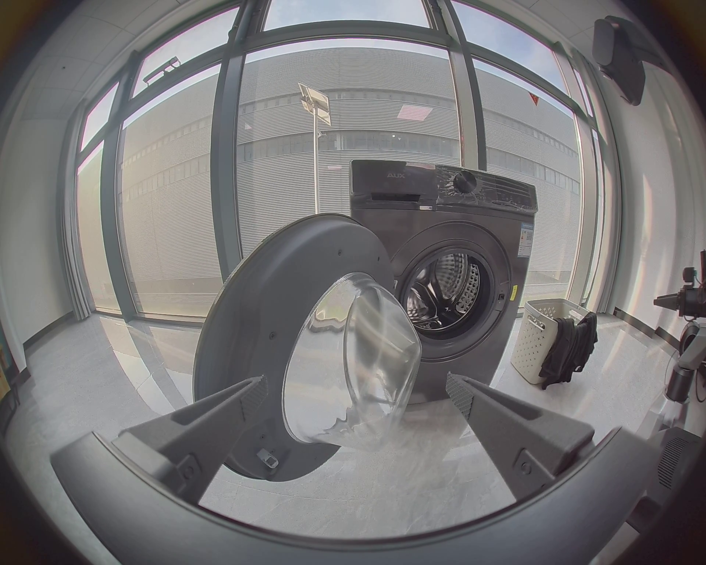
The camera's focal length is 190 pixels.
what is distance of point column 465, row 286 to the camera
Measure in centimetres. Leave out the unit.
66.8
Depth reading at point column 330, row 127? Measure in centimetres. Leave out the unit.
90.3
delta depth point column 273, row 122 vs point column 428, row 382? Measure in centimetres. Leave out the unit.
26.3
